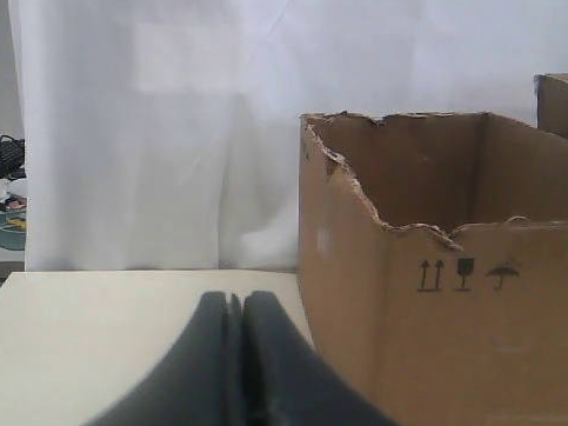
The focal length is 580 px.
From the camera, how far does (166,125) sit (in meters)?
0.632

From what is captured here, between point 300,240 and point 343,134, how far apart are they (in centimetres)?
13.0

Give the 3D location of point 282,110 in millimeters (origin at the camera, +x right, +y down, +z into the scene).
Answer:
(-1, -114, 642)

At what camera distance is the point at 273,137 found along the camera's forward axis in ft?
2.141

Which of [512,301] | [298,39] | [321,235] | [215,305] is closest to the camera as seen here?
[215,305]

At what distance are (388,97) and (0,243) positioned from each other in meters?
0.615

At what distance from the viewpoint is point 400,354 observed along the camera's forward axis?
1.152 ft

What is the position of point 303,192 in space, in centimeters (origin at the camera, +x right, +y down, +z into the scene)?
(2.0, -2.0, 57.1)

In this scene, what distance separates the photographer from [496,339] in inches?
13.70

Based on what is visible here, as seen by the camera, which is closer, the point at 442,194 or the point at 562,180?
the point at 562,180

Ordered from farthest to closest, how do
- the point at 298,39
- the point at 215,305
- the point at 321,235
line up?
the point at 298,39 → the point at 321,235 → the point at 215,305

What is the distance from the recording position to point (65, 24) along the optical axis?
0.582 meters

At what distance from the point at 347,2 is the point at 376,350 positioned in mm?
393

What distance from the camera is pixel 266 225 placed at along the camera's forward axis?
694 millimetres

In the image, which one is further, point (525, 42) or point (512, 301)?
point (525, 42)

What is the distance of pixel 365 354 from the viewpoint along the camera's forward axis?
0.374m

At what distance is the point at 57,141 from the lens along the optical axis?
0.624m

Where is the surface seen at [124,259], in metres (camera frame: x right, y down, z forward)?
(-0.193, 0.056, 0.689)

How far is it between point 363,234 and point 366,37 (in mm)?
336

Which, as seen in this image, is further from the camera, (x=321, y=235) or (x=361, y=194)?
(x=321, y=235)

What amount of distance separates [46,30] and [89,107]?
0.289 ft

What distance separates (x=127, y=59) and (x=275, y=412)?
58.4cm

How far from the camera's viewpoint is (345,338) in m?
0.422
